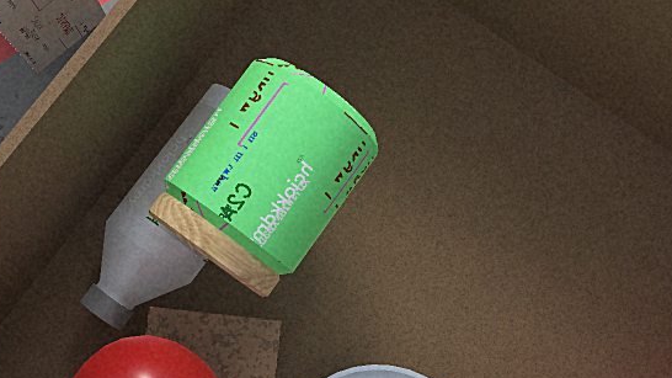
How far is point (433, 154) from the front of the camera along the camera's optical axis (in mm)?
579

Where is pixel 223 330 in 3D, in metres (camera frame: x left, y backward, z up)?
(0.064, -0.490, -0.080)

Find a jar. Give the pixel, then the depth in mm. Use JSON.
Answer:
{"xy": [266, 174], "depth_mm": 428}

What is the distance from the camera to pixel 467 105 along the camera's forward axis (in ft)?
1.925

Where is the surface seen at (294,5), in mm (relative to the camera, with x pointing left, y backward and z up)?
(28, -592, 127)

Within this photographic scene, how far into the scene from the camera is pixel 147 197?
502mm

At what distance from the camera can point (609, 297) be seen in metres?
0.569

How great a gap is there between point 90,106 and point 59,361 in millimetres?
184

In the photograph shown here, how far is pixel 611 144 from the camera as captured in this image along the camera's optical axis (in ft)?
1.929

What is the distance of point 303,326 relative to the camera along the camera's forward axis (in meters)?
0.553

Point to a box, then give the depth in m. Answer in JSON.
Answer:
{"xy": [225, 347], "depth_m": 0.489}

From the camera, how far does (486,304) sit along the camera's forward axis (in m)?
0.563

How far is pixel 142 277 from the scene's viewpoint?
19.69 inches

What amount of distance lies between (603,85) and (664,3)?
0.119 metres
